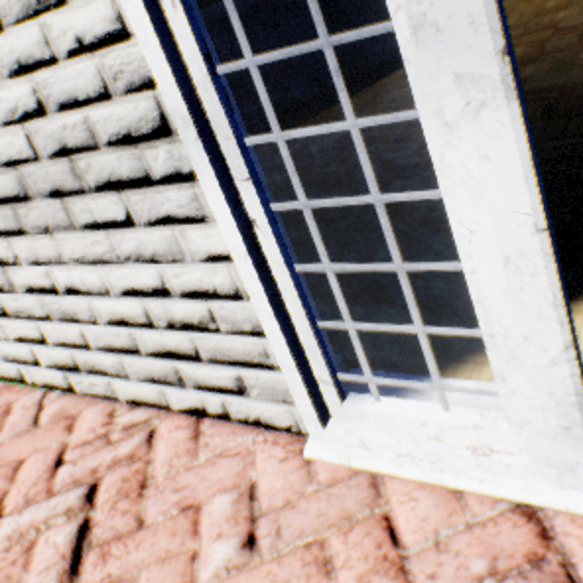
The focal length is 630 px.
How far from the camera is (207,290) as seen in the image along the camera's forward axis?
5.55ft

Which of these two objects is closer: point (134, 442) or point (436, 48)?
point (436, 48)

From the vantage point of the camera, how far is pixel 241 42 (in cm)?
402

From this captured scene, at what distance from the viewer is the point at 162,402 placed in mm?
2172

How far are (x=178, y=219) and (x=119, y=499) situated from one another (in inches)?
37.8

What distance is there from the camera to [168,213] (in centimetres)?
158

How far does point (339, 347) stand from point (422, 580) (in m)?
0.77

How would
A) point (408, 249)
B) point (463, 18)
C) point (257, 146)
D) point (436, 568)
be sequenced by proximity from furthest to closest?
point (257, 146), point (408, 249), point (436, 568), point (463, 18)

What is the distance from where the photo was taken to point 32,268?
209 cm

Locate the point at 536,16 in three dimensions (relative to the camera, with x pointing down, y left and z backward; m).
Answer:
(-2.21, -1.96, -4.81)

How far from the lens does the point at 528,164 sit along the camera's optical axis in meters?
1.04

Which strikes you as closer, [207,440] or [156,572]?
[156,572]

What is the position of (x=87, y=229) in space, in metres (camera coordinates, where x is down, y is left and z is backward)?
(-0.19, 0.59, -1.80)

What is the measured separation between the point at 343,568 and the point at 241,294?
0.68m

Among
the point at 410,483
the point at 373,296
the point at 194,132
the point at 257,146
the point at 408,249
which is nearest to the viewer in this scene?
the point at 194,132

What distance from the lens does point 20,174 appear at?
1.80 m

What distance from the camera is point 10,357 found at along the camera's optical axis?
2588 mm

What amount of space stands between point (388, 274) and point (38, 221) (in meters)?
1.25

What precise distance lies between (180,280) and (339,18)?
3.38m

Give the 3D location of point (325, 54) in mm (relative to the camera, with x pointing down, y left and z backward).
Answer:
(-1750, -252, -4408)

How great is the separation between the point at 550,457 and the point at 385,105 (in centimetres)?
322

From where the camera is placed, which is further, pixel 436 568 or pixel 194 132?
pixel 436 568

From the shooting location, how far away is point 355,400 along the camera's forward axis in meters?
1.75
